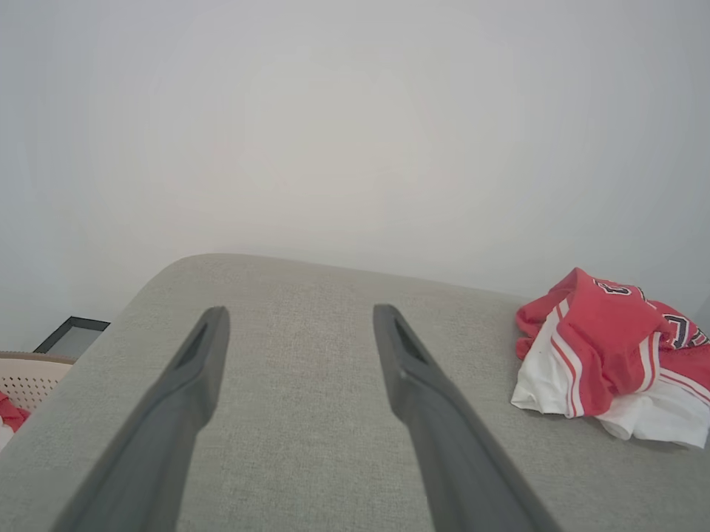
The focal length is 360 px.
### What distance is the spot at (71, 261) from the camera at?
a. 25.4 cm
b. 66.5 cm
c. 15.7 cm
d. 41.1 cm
b

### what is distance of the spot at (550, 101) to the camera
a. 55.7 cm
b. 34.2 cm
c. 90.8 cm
a

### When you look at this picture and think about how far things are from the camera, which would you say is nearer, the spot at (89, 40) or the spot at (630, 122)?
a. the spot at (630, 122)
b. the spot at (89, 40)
b

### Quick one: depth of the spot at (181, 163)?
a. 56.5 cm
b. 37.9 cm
a

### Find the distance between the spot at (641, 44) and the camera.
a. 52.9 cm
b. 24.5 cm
a

